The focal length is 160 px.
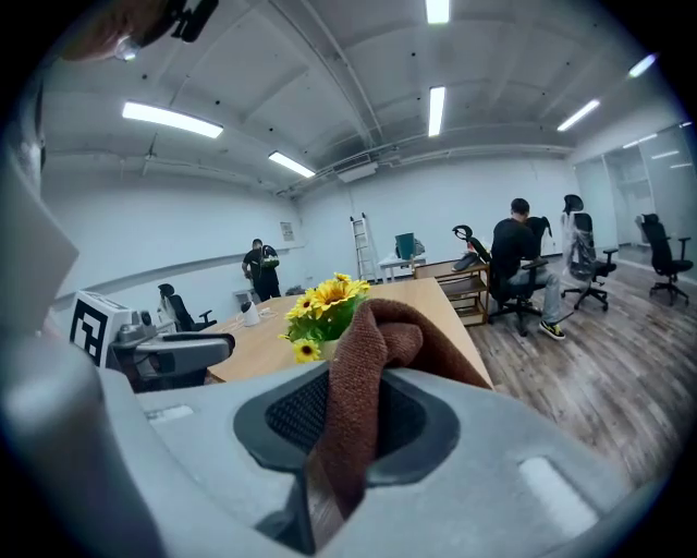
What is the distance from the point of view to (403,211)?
152.39 inches

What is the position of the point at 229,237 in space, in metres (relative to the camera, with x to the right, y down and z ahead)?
(-2.455, -0.884, 2.799)

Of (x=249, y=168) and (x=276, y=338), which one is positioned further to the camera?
(x=249, y=168)

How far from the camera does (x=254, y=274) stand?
8.672ft

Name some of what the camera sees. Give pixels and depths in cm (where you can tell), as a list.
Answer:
- plant (325, 308): 24.6 cm
- brown cloth (365, 372)

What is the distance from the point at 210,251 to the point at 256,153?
6.800 feet

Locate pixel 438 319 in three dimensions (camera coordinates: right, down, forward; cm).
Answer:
(23.1, 10.3, 40.2)

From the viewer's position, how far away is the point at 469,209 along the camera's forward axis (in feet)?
10.633

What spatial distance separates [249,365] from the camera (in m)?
0.377

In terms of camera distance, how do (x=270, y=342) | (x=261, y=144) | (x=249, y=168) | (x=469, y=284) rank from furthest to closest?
(x=249, y=168)
(x=261, y=144)
(x=469, y=284)
(x=270, y=342)

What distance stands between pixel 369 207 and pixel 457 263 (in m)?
3.411

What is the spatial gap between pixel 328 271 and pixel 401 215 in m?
2.634

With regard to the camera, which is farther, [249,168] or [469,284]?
[249,168]

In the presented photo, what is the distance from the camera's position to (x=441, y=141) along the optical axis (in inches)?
112.23

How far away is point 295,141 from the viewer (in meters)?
2.637

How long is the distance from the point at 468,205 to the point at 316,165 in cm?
395.0

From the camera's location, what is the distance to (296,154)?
2962 millimetres

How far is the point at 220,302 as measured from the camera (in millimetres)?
2586
